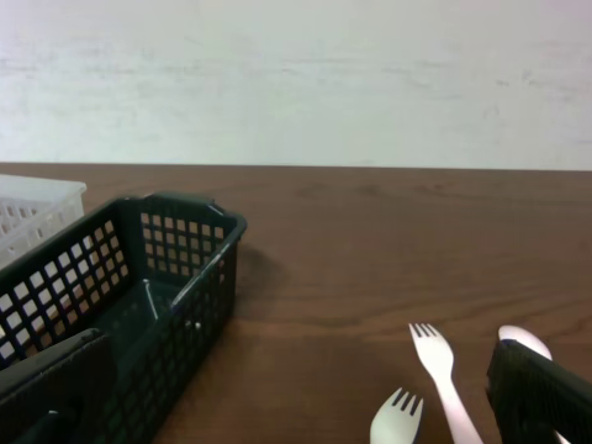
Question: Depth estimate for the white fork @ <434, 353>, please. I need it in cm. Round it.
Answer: 30 cm

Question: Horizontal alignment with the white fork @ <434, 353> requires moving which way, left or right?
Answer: right

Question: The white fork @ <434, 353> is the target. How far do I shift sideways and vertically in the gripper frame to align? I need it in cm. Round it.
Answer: right 10 cm, down 15 cm

